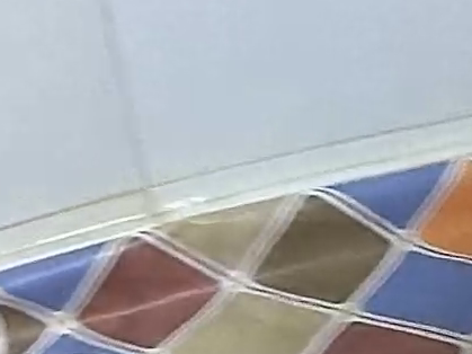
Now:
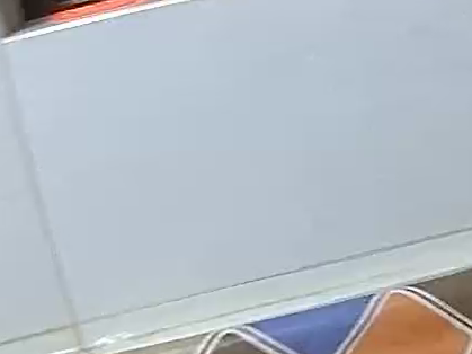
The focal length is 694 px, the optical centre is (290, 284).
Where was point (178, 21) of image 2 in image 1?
out of view
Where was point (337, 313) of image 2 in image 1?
[413, 179]
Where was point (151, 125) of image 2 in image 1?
out of view
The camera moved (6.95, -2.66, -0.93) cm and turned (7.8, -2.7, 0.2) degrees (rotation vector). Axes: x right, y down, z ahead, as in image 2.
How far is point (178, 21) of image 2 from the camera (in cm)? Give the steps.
Same point in image 1: out of view, so can't triangulate
Depth by eye ≈ 37.2 cm
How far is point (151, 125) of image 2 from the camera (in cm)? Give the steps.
Same point in image 1: out of view, so can't triangulate
Depth by eye ≈ 39.2 cm
